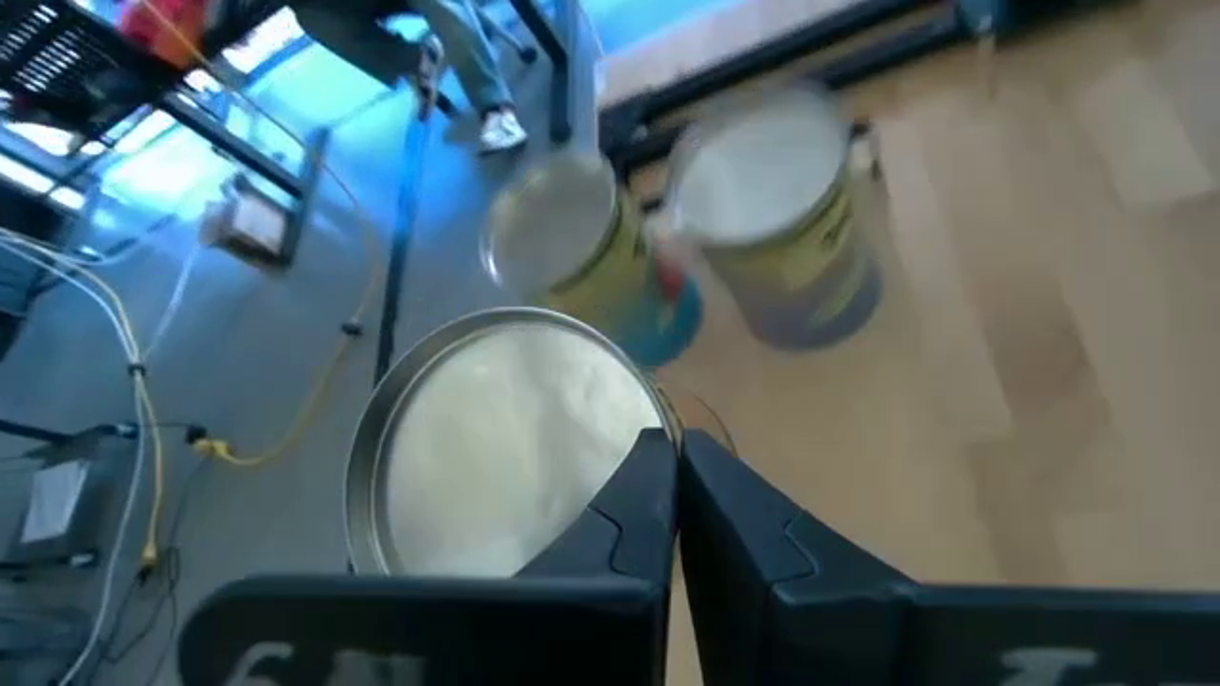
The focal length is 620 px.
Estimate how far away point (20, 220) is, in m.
3.557
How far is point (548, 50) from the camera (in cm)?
211.1
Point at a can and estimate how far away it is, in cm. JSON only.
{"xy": [759, 178], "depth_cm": 21.9}
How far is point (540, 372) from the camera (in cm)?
12.7
